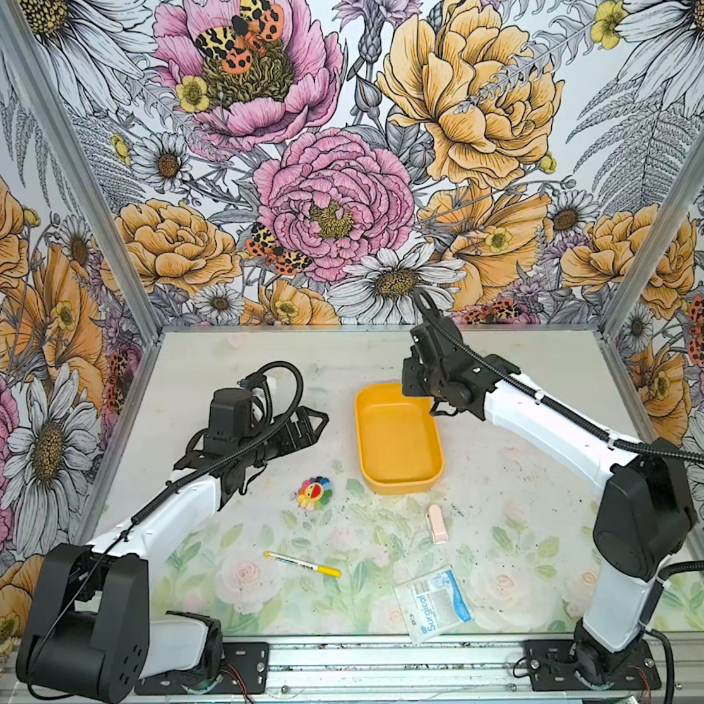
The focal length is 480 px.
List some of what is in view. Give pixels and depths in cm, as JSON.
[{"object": "pink small tube", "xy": [437, 523], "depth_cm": 88.1}, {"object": "clear blue plastic packet", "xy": [432, 603], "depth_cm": 81.2}, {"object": "colourful round toy", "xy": [314, 494], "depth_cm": 93.1}]
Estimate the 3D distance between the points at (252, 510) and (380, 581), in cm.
28.0
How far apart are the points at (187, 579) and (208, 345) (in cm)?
57.4
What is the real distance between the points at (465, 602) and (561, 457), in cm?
39.3
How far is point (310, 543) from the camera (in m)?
0.885
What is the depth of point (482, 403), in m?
0.621
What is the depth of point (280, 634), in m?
0.790
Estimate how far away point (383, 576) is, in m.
0.850
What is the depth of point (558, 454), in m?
0.551
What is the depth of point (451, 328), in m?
0.680
